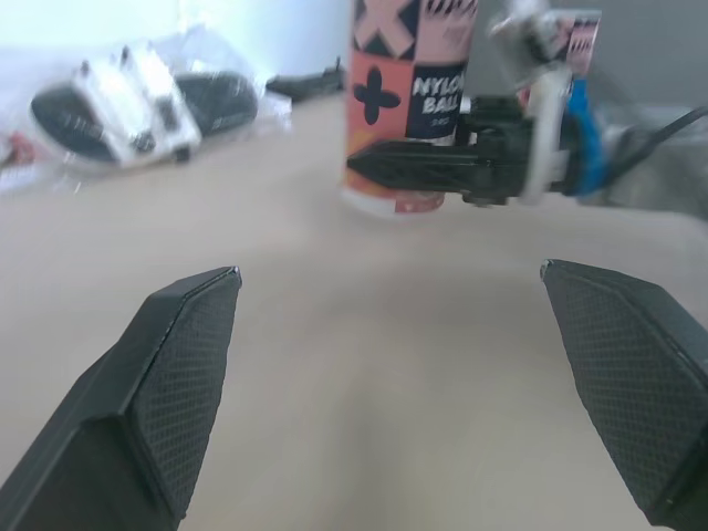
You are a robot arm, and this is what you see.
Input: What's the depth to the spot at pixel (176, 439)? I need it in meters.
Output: Approx. 0.066 meters.
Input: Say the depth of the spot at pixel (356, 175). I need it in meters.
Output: Approx. 0.283 meters.
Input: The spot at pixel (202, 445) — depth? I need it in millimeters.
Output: Approx. 75 millimeters.
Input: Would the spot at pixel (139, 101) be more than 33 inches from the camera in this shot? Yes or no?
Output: No.
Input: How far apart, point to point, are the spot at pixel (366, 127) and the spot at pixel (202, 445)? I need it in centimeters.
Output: Approx. 23.3 centimeters.
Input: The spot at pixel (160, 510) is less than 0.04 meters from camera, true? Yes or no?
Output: No.
